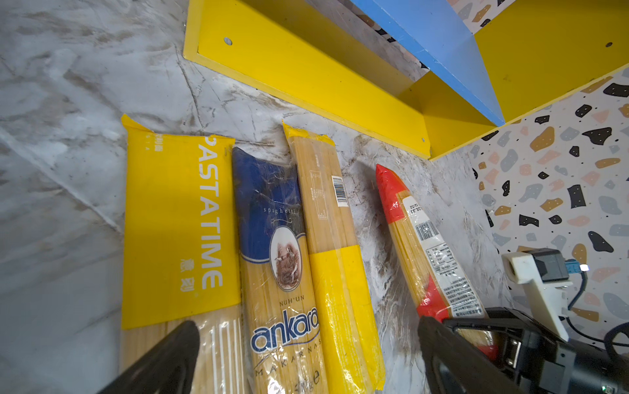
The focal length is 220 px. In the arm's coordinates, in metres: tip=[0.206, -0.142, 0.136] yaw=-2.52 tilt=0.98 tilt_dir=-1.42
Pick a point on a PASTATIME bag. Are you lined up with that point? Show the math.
PASTATIME bag: at (181, 232)
Spot straight below the gripper: (233, 319)
Offset right in the image ≈ -0.048 m
Offset up in the image ≈ 0.059 m
Image right, in the arm's axes = (cos(yaw), sin(yaw)) = (cos(-2.52), sin(-2.52)) = (-0.813, -0.582)
Image up, in the arm's axes = (-sin(yaw), cos(yaw)) = (0.582, -0.813)
Move = offset right · image right + offset up · image up = -0.048 · (-0.813, -0.582) + 0.059 · (0.582, -0.813) = (0.073, -0.020) m
Goal = tip + move = (0.206, -0.142) + (0.073, -0.020) = (0.279, -0.162) m
Distance to move = √(0.073² + (-0.020)²) = 0.076 m
Lined up (within 0.02 m)? 0.076 ≥ 0.02, so no
